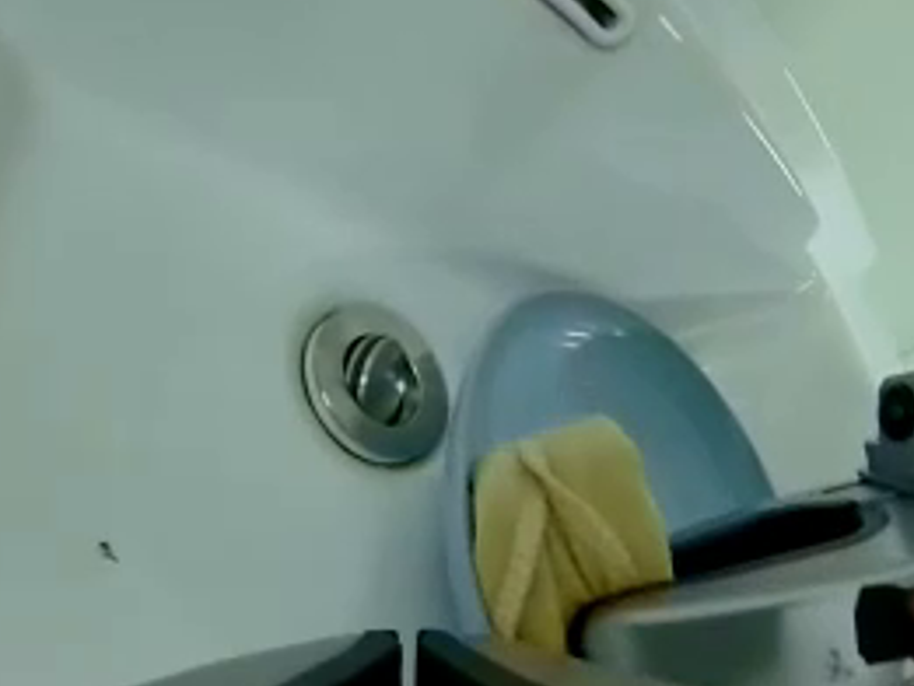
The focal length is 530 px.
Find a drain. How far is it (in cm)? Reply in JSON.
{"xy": [372, 379], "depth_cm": 18.4}
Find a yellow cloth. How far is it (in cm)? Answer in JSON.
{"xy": [569, 530], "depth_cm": 13.1}
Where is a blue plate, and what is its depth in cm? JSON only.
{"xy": [677, 421], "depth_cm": 24.7}
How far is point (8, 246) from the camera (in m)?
0.117
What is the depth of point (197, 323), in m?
0.148
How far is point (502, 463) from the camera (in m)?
0.146
